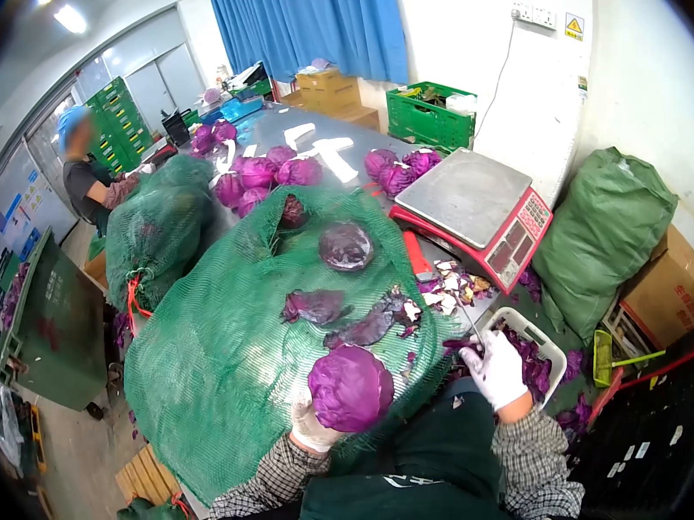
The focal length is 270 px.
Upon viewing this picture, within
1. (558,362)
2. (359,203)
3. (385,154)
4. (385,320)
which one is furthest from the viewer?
(558,362)

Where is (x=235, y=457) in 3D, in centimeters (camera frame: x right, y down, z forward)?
(-20.2, 35.1, 34.6)

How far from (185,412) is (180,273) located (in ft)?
1.38

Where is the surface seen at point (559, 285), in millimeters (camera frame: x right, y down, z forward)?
(1139, 136, 1088)

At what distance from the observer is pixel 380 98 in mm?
1984

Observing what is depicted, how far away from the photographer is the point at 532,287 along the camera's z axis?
1.29 meters

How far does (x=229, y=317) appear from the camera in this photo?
0.50 metres

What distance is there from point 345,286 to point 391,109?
135.1cm

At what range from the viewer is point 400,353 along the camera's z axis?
0.45 m

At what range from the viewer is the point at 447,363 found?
0.44 m

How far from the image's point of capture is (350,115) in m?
2.27

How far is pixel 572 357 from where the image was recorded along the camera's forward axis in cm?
98.9

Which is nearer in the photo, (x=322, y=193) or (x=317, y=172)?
(x=322, y=193)

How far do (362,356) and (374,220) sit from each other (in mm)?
356

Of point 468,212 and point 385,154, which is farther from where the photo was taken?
point 385,154

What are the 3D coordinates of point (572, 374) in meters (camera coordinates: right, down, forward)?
(1.197, 0.612, 0.930)

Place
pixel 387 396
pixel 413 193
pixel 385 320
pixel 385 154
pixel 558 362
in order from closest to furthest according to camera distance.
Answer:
pixel 387 396
pixel 385 320
pixel 413 193
pixel 385 154
pixel 558 362

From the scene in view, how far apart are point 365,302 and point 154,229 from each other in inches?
20.64

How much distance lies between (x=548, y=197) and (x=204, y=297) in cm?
134.1

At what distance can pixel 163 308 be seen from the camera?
17.70 inches

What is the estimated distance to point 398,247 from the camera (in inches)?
21.13

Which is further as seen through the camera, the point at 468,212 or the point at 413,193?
the point at 413,193

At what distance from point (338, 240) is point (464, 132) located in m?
1.06
